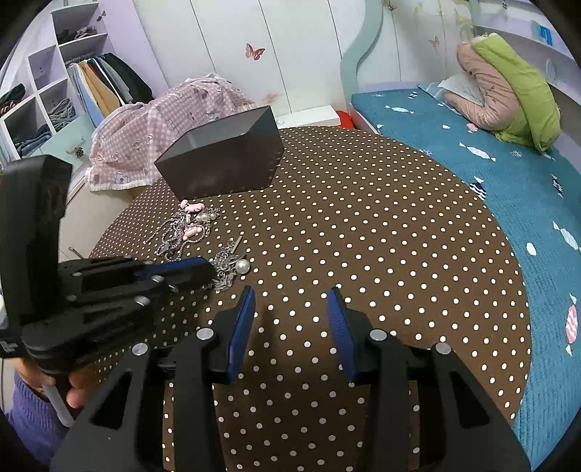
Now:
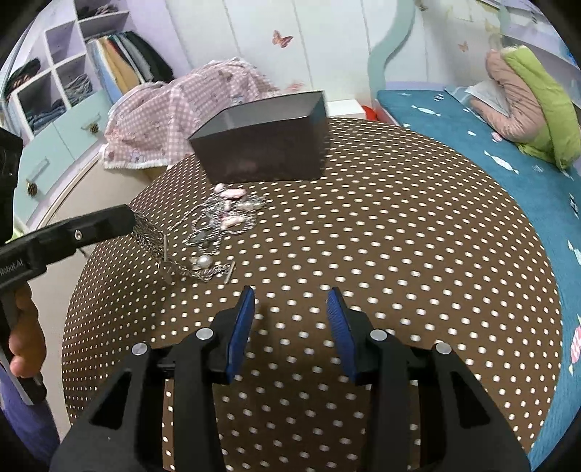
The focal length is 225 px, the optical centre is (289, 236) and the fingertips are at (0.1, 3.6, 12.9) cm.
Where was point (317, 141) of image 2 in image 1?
[265, 154]
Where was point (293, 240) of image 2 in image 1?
[241, 243]
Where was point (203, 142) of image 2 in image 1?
[167, 164]
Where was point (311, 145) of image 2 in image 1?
[260, 158]
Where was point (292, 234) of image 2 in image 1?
[240, 238]
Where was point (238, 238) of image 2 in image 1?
[196, 246]
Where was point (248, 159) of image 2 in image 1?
[209, 175]
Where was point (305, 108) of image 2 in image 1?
[248, 125]
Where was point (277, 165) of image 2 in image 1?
[233, 178]
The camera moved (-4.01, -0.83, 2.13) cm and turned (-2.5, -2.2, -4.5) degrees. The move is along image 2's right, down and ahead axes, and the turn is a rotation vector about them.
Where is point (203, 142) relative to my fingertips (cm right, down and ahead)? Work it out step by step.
Same point in image 1: (167, 164)
Lens distortion: too large to triangulate
Estimated depth ≈ 21.3 cm
Right of the camera ≈ -9.2 cm
Down from the camera ≈ -10.1 cm
From the fingertips = (right, down, depth) - fingertips = (-9.2, -10.1, 21.3) - (0.1, 3.6, 12.9) = (-9.3, -13.7, 8.4) cm
Would the fingertips close on that exact spot? no
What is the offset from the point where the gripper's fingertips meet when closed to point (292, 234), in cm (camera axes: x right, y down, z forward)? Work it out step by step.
Same point in image 1: (240, 238)
Lens distortion: small
With the camera's turn undone = (240, 238) rotated by (2.5, 2.2, 4.5) degrees = (249, 225)
Shift in x = 249 - 292 = -43 px
Pixels from centre = 249 - 289 = -40 px
Depth = (focal length · move right - pixels from centre · move ahead) / shift = (225 · (-4.01) - (-40) · 2.13) / (-43) = (-902.25 - (-85.2)) / (-43) = -817.05 / (-43) = 19.0 cm
Right of the camera = (x - centre x) · depth / focal length = (292 - 289) · 19.0 / 225 = 0.3 cm
Down from the camera = (y - centre y) · depth / focal length = (234 - 236) · 19.0 / 225 = -0.2 cm
From the fingertips = (right, down, depth) - fingertips = (0.3, -0.2, 19.0) - (0.1, 3.6, 12.9) = (0.2, -3.8, 6.1) cm
Would the fingertips close on that exact spot? no
